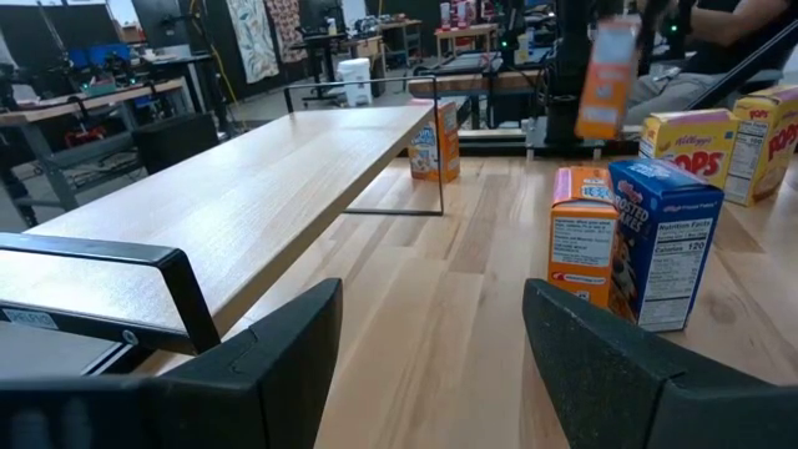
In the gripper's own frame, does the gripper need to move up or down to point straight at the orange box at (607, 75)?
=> up
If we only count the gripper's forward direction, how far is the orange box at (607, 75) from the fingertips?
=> 38.5 cm
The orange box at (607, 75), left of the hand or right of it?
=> right
